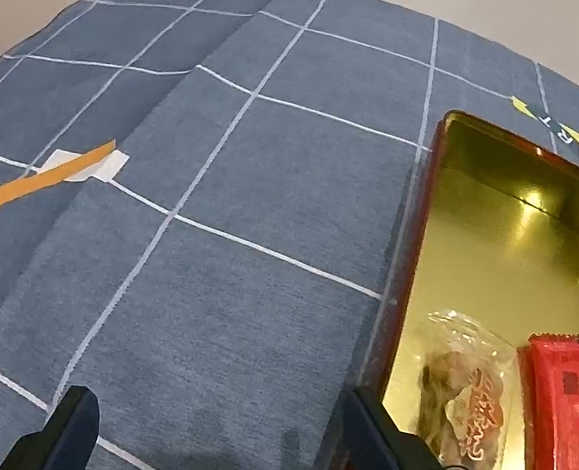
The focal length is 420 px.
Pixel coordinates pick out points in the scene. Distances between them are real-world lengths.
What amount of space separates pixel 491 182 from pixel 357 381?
6.61 inches

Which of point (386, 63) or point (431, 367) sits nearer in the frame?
point (431, 367)

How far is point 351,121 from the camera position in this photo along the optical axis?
294mm

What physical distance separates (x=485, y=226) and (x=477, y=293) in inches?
2.00

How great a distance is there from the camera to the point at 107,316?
0.185 meters

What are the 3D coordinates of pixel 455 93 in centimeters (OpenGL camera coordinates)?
(14.6, 12.4, -33.5)

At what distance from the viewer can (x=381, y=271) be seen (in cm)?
22.4

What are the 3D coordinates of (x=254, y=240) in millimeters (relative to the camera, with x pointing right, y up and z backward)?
(-19, -3, -226)

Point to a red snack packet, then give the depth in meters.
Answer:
(567, 421), 0.167 meters

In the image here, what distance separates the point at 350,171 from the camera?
0.867 ft

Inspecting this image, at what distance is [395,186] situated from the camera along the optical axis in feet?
0.855

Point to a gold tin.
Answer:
(492,201)

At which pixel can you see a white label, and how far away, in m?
[107,165], 0.231 m

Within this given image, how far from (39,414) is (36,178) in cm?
16.0

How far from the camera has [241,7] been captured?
0.394 meters

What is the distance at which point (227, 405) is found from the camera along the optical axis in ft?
0.569

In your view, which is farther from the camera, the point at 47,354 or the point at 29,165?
the point at 29,165

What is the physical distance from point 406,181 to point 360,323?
106 mm

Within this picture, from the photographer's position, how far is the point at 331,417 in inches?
6.92
